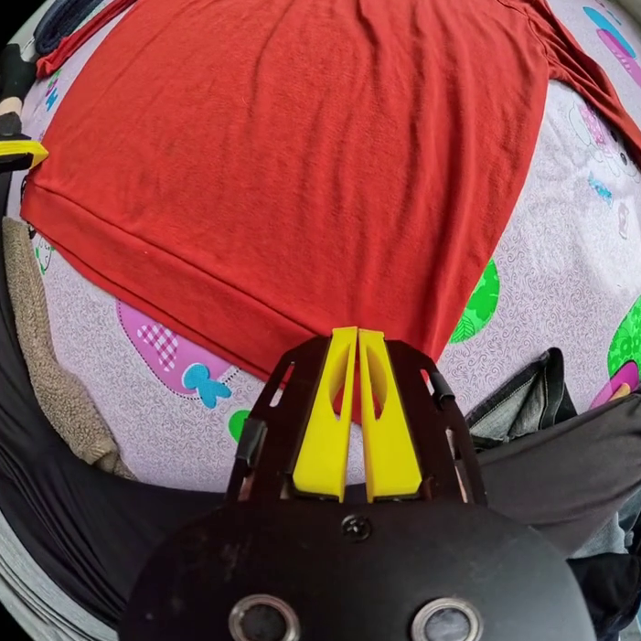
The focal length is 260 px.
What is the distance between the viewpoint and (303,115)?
8.03 inches

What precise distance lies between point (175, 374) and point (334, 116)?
1.054 ft

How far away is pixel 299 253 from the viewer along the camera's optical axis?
23.1 centimetres

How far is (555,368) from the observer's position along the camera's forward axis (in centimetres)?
20.9

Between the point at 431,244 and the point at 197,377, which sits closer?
the point at 431,244

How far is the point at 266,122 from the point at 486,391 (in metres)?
0.369

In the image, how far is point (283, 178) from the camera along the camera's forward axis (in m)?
0.218

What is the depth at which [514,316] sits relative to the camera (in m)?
0.226

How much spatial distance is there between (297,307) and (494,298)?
200 mm

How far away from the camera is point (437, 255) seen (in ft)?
0.703

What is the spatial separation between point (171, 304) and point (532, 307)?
1.292 feet

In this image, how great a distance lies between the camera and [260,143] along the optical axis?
213mm

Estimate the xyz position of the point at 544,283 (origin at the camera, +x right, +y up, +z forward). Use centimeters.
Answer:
(24.7, 4.5, 21.4)

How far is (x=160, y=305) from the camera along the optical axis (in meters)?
0.255

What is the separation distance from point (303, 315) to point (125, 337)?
23.3 centimetres

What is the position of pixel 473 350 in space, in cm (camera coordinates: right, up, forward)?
(16.0, -3.1, 23.8)

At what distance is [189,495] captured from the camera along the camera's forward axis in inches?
12.09

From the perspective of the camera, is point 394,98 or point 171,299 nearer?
point 394,98

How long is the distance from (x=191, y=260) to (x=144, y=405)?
0.680ft

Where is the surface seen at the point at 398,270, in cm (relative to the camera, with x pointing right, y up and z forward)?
(7.0, 4.6, 22.3)
